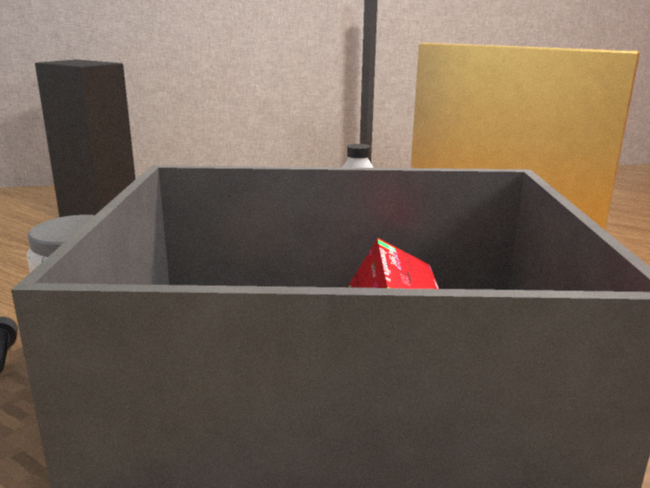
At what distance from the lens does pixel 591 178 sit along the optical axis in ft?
6.659

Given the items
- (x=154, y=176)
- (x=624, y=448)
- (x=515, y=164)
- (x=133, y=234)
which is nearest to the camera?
(x=624, y=448)

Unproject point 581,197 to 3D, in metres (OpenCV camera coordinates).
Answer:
(0.883, -0.160, 2.066)

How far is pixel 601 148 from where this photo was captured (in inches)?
78.11

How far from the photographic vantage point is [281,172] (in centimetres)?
62.4

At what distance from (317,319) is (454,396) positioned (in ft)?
0.334

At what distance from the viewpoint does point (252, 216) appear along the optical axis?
0.642 m

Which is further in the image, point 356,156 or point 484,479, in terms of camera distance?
point 356,156

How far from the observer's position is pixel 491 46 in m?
2.076

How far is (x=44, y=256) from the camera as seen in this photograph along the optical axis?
51.8 centimetres

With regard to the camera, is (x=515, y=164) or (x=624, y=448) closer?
(x=624, y=448)

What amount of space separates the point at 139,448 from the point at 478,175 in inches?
16.45

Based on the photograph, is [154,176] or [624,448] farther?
[154,176]

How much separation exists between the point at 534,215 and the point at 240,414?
35.8cm

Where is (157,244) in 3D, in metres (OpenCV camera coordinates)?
(-0.176, 0.000, 0.625)

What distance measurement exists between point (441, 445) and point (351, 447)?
0.058 metres

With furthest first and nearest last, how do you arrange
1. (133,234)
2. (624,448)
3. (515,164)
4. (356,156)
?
(515,164)
(356,156)
(133,234)
(624,448)

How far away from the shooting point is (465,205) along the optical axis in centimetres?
63.6

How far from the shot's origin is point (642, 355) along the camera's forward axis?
36.6 cm

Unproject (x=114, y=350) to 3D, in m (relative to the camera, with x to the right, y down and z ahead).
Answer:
(-0.130, 0.066, 0.368)

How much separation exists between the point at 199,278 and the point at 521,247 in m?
0.351

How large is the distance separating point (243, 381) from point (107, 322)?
9.1 centimetres

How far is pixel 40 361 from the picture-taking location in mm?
372
